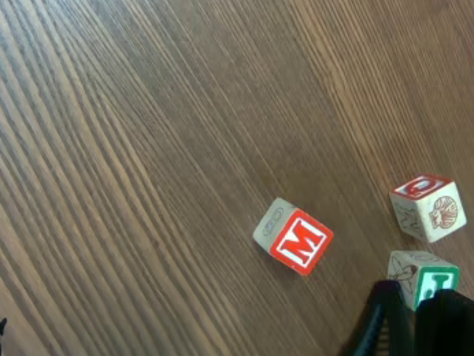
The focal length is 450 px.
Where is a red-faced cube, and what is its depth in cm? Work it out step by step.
Location: (291, 233)
Edges: (263, 217), (320, 255)
Size in the image = √((320 - 263)² + (255 - 217)²) = 69 px
Physical size ≈ 4.0 cm
Distance = focal length × physical size / size in the image = 450 × 4.0 / 69 = 26.1 cm
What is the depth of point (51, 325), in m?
0.258
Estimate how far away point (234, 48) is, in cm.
26.1
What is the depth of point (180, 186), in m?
0.265
